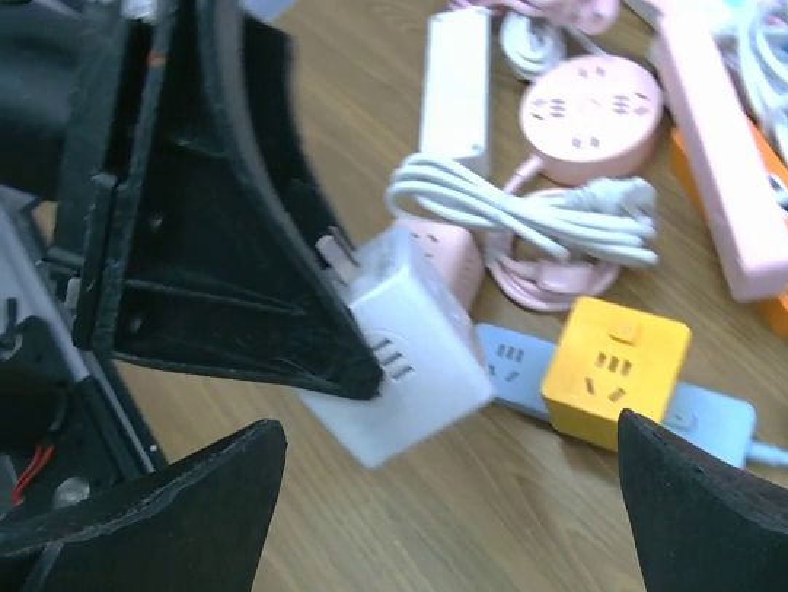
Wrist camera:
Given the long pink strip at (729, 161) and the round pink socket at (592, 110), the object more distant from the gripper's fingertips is the round pink socket.
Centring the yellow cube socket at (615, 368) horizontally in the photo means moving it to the left.
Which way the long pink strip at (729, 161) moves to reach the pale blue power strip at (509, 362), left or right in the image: left.
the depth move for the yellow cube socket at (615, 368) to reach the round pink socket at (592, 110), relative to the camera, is farther
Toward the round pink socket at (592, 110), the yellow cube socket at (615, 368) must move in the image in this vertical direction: up.
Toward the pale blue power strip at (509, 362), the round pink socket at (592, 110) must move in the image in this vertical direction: down.
